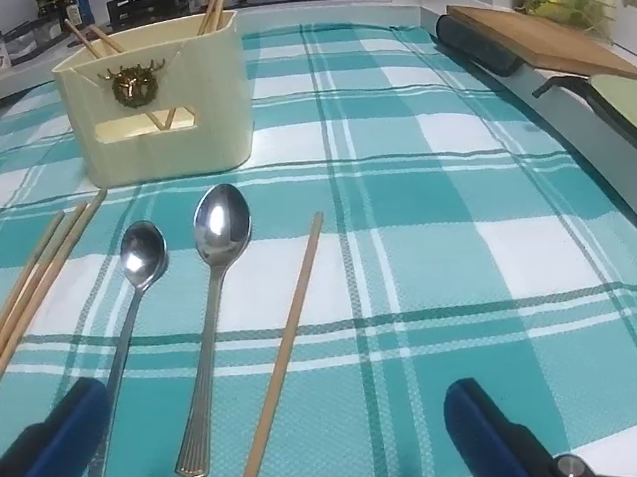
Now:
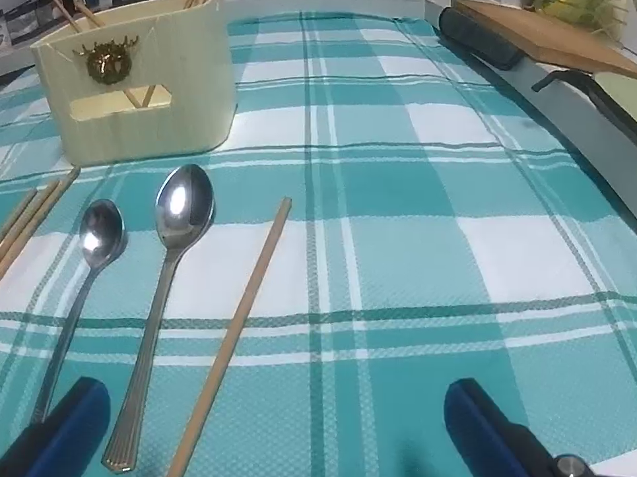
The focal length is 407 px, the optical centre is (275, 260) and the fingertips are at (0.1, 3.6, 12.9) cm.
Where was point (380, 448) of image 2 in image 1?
[432, 433]
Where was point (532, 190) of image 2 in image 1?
[539, 193]
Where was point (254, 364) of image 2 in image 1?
[309, 368]
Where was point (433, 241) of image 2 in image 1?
[456, 245]
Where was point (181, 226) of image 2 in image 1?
[222, 243]
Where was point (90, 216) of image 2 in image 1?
[130, 238]
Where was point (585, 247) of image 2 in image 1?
[590, 243]
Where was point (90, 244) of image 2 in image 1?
[133, 264]
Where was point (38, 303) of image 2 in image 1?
[86, 324]
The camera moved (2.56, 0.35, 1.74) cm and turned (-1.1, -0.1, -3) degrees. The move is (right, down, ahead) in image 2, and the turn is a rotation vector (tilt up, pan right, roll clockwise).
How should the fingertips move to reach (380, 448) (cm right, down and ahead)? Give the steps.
Same point in image 1: (432, 433)
Lens distortion: too large to triangulate
Depth ≈ 15.1 cm
Right of the camera ≈ 4.3 cm
Down from the camera ≈ 7.8 cm
From the fingertips = (right, down, depth) - fingertips = (4.3, 7.8, 15.1) - (0.1, 3.6, 12.9) = (4.2, 4.2, 2.2) cm
Is that point where the fingertips would close? no
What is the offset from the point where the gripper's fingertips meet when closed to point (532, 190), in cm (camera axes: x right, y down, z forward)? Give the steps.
Same point in image 1: (539, 193)
Lens distortion: too large to triangulate
Depth ≈ 26.5 cm
Right of the camera ≈ 19.9 cm
Down from the camera ≈ -5.3 cm
From the fingertips = (right, down, depth) - fingertips = (19.9, -5.3, 26.5) - (0.1, 3.6, 12.9) = (19.8, -8.9, 13.6) cm
Is that point where the fingertips would close? no
